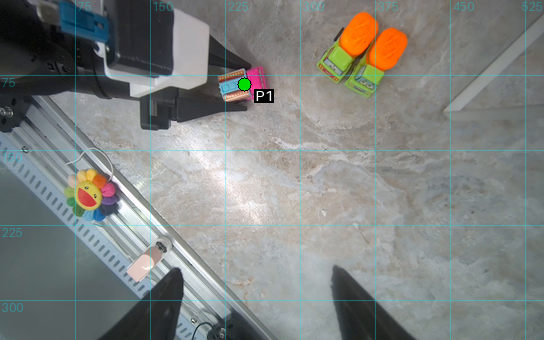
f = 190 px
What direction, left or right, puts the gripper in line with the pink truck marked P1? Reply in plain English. Left, I think.
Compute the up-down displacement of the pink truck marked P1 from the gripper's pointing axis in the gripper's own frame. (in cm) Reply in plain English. Shift 7.2 centimeters up to line up.
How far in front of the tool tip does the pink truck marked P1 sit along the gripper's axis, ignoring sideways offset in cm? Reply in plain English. The pink truck marked P1 is 14.9 centimeters ahead.
